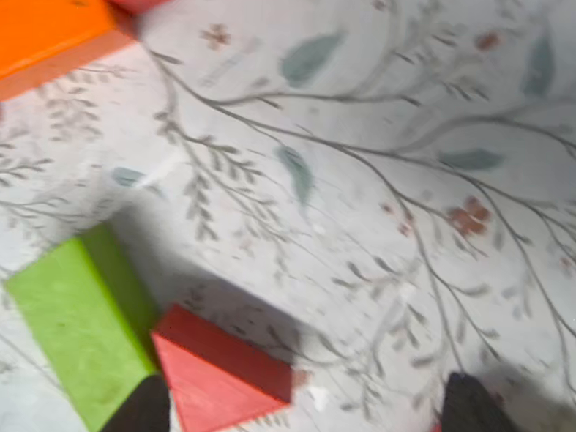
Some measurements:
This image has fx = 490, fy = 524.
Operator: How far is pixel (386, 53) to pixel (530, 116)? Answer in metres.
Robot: Looks like 0.065 metres.
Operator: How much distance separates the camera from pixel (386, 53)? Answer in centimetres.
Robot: Depth: 19.4 centimetres.
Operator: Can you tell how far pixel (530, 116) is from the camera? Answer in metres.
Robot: Maybe 0.197 metres.
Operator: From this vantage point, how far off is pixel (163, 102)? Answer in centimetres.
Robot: 20.0 centimetres.
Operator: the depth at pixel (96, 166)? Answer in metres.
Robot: Roughly 0.204 metres from the viewpoint.
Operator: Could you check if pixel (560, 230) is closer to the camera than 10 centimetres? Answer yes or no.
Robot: no
